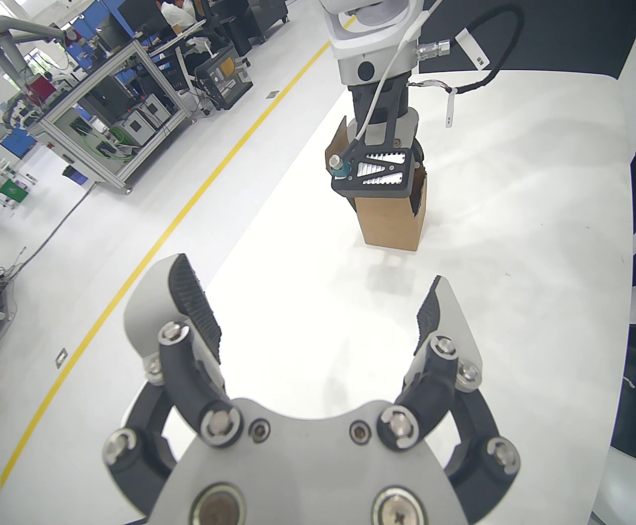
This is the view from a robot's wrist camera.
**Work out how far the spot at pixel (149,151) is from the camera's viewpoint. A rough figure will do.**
Roughly 239 centimetres.

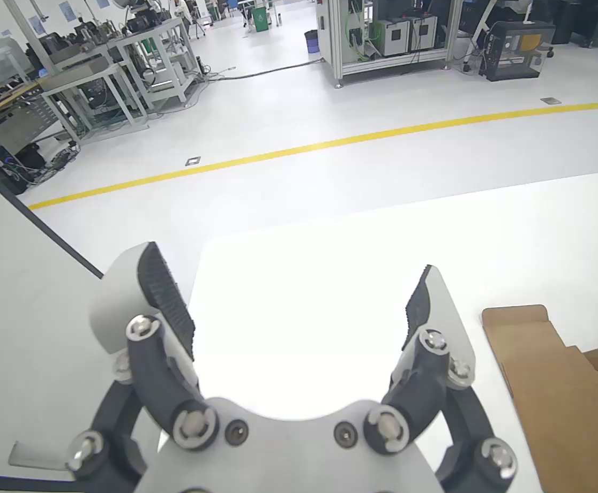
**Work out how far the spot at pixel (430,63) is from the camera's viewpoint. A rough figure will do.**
Roughly 268 centimetres.

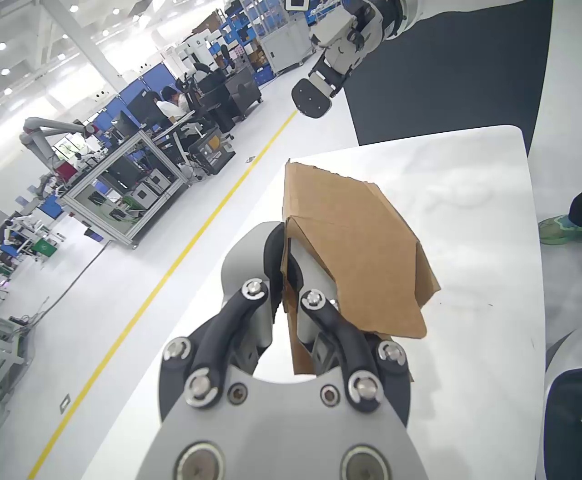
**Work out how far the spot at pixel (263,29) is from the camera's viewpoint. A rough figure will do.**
Roughly 468 centimetres.

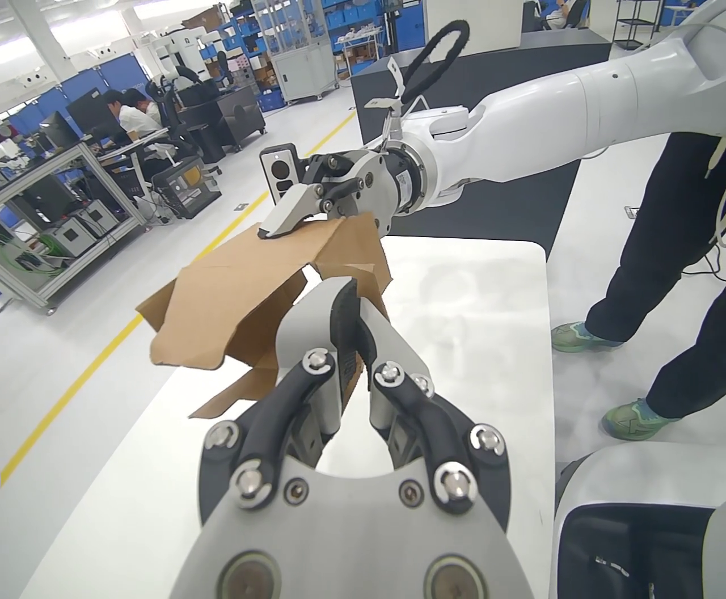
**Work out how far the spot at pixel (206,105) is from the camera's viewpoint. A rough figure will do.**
Roughly 342 centimetres.

